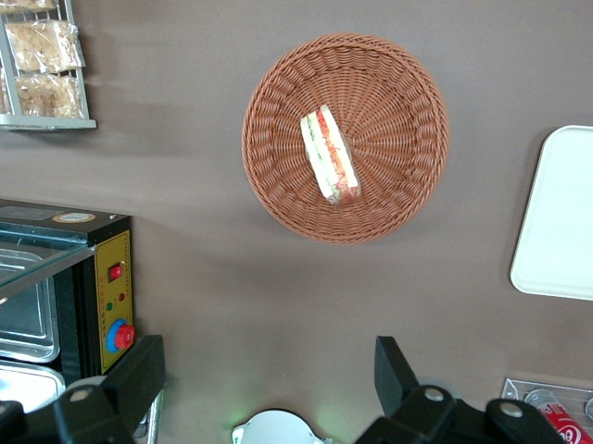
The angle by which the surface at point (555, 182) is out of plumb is 90°.
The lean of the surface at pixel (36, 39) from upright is 76°.
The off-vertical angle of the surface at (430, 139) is 28°.
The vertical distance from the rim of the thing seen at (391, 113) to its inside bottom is 4.1 cm.
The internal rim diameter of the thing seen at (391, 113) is 27.5 cm.
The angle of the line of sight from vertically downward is 16°.
